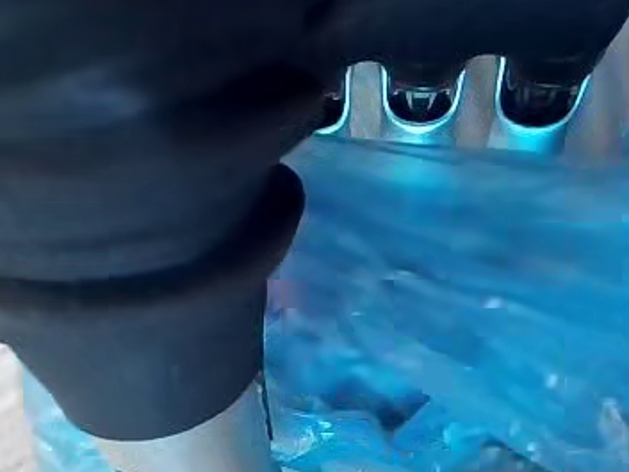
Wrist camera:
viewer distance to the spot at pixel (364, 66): 154 mm
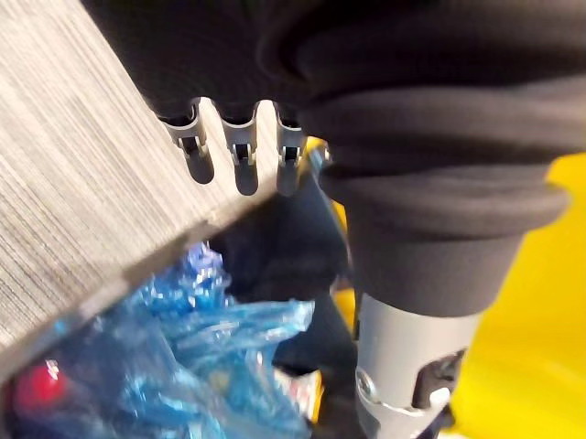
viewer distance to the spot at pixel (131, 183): 439 mm
